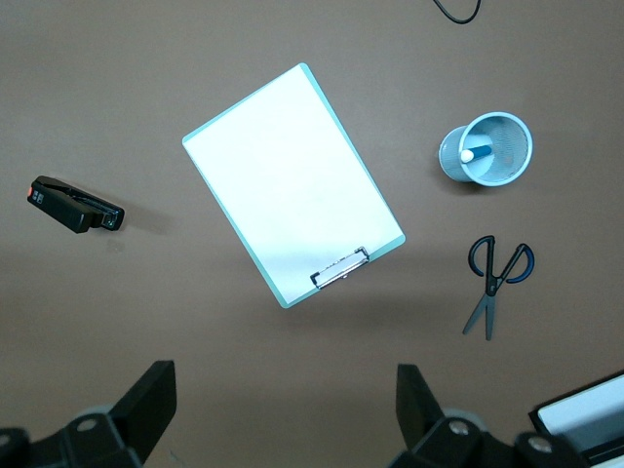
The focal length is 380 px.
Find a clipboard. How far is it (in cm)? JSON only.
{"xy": [276, 158], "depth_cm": 57.3}
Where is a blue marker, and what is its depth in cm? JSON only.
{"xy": [464, 156], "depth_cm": 45.1}
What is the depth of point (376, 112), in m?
0.559
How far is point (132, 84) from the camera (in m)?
0.574
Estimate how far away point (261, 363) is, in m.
0.617
